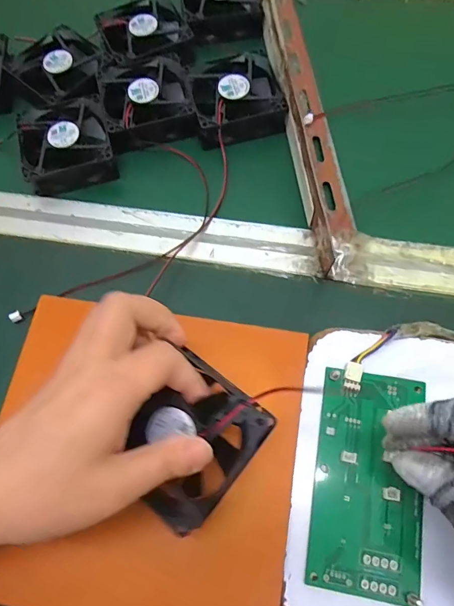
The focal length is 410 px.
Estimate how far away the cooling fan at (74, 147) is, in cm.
37.1
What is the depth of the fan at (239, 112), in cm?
37.4
